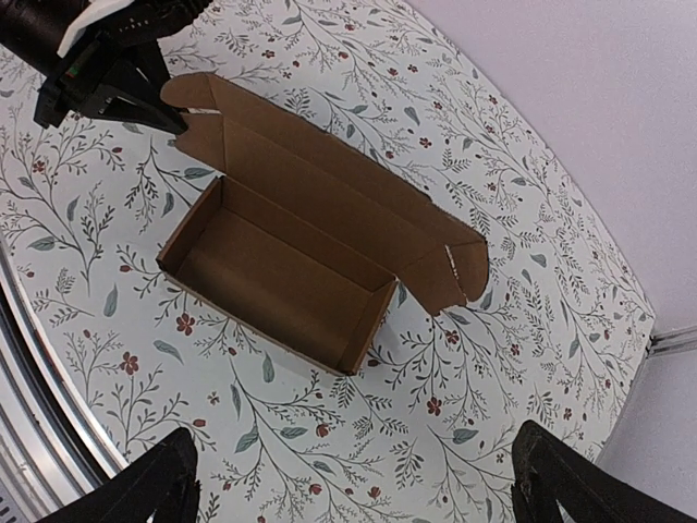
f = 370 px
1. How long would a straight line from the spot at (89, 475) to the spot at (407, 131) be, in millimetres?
513 mm.
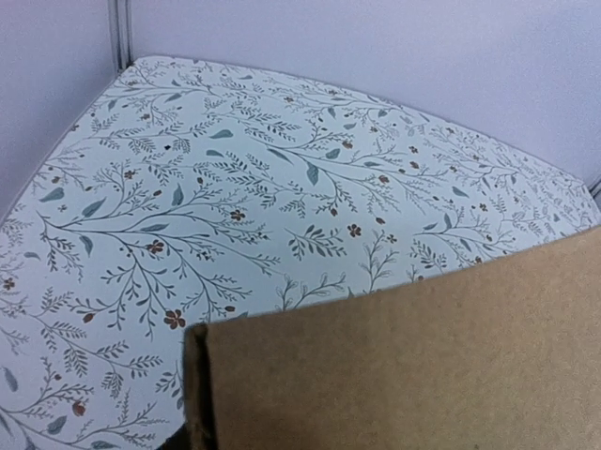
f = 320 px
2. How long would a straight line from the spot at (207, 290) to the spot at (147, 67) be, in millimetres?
430 mm.
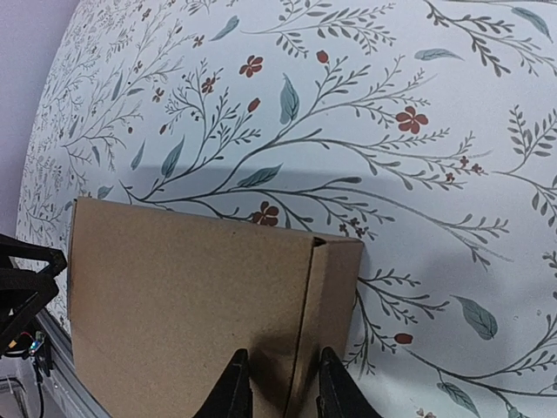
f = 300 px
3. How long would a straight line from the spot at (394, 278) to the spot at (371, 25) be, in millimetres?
133 mm.
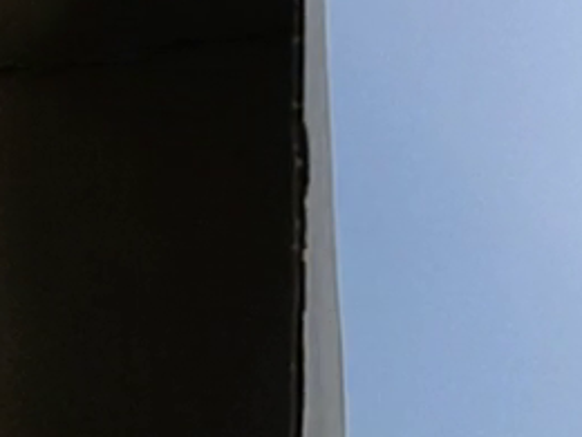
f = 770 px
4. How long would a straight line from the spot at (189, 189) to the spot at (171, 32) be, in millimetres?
29 mm.
